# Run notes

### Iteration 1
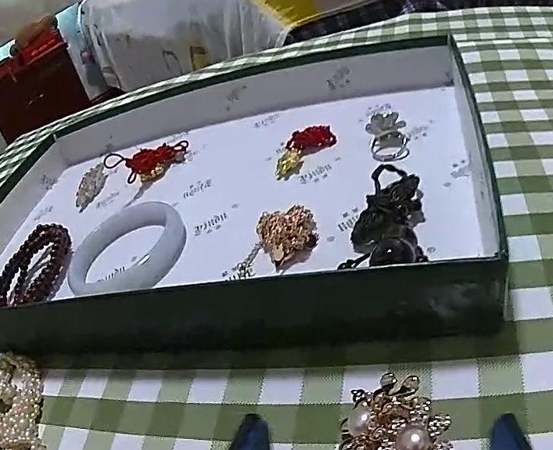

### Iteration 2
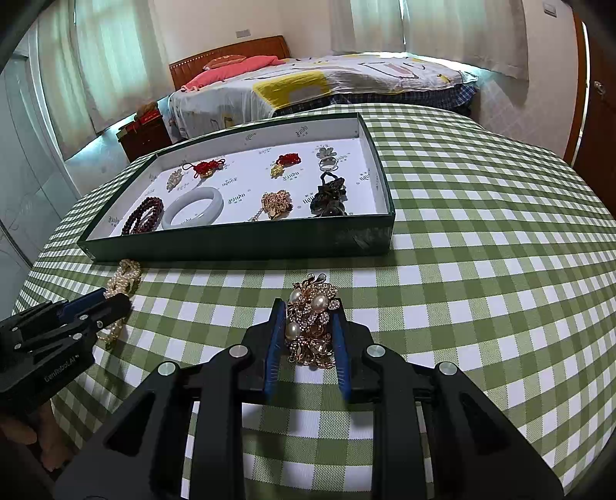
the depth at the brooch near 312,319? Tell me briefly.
Maybe 0.110 m.
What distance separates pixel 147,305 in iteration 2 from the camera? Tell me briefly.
Somewhere near 0.152 m.
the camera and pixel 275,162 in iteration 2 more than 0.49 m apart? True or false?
False.
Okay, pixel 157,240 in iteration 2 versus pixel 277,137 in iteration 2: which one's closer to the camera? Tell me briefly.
Pixel 157,240 in iteration 2 is the nearer one.
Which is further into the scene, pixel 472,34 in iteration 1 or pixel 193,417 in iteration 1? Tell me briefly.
It's pixel 472,34 in iteration 1.
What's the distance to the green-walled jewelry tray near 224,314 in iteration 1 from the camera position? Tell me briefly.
Around 0.162 m.
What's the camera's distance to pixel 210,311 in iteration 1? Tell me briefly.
It's 0.162 m away.
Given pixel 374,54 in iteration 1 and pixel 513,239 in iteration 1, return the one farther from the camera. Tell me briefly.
It would be pixel 374,54 in iteration 1.
